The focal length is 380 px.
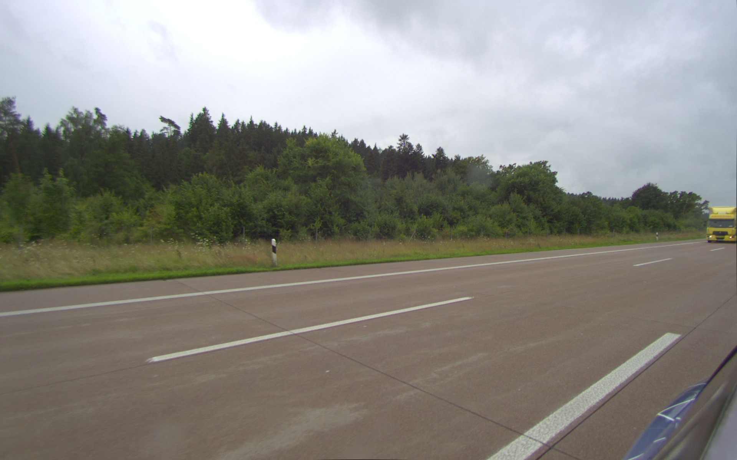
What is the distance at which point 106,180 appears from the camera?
63281 millimetres

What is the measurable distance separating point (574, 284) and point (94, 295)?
442 inches

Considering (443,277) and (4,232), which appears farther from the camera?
(4,232)

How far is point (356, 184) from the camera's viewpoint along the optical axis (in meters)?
35.4

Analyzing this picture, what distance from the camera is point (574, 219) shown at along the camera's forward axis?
61853 mm

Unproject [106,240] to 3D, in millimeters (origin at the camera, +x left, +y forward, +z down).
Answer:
(14284, 21181, 787)

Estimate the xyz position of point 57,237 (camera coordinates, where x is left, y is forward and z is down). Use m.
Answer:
(17.15, 21.35, 0.66)

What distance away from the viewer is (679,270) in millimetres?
13262

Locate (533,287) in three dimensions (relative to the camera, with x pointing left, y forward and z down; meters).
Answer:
(-4.21, 9.43, 1.47)

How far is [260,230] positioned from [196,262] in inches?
510

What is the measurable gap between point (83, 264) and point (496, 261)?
1554 cm

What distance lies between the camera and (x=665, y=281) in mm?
10578

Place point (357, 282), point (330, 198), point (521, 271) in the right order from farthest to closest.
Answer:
point (330, 198) > point (521, 271) > point (357, 282)

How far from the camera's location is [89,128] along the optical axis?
6152cm

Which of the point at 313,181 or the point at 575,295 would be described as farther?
the point at 313,181

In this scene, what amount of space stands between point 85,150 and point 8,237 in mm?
49802

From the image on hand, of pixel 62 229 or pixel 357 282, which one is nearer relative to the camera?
pixel 357 282

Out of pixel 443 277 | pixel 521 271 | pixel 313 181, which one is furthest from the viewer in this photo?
pixel 313 181

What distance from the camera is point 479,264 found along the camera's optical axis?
1480 cm

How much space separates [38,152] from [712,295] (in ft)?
261

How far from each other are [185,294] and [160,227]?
18.8 metres

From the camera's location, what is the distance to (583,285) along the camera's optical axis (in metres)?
9.78

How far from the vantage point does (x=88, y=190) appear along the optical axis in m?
62.1
